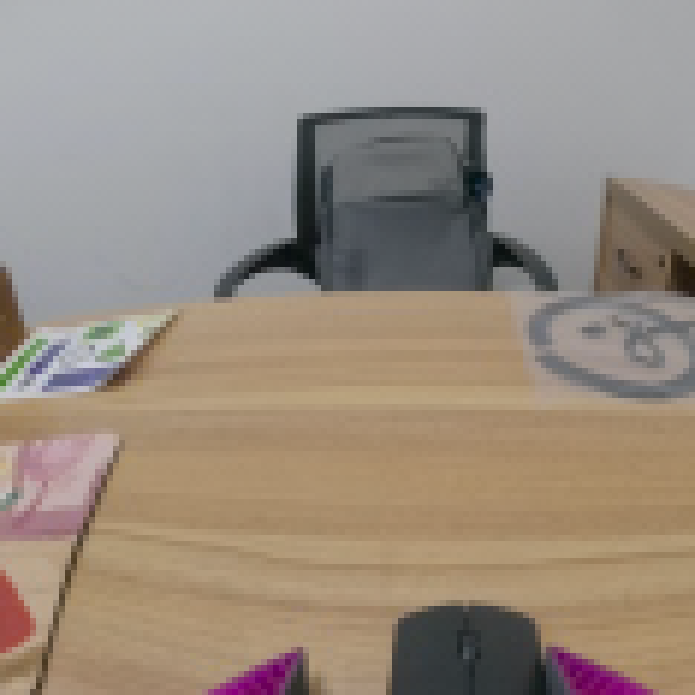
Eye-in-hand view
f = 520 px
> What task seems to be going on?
Probably picking up or moving the mouse.
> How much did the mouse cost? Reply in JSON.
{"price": null, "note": "can't tell from the photo"}
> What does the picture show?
A gripper's view of a wooden desk with a black computer mouse, some printed items and a clear sheet with a grey design, with an office chair behind it against a plain wall.
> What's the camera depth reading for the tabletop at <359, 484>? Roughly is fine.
27 centimetres
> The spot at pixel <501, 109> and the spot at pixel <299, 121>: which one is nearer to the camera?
the spot at pixel <299, 121>
